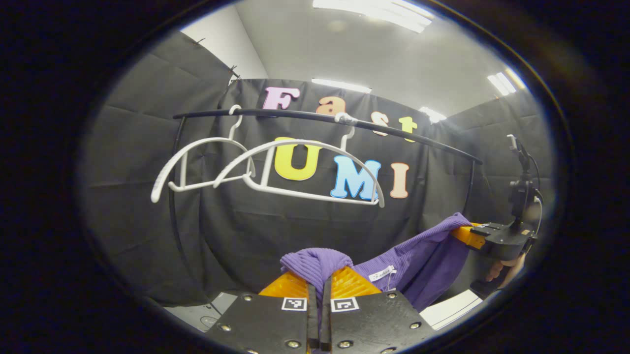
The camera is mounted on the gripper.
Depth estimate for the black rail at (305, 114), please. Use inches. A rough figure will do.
approximately 12 inches
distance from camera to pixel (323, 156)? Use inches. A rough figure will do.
approximately 47 inches
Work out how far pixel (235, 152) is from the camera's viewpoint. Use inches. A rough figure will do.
approximately 42 inches
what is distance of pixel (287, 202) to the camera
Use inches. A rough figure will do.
approximately 43 inches
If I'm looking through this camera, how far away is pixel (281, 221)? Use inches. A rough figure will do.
approximately 42 inches
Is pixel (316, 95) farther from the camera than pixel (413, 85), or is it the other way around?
pixel (413, 85)
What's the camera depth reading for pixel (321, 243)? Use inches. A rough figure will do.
approximately 42 inches
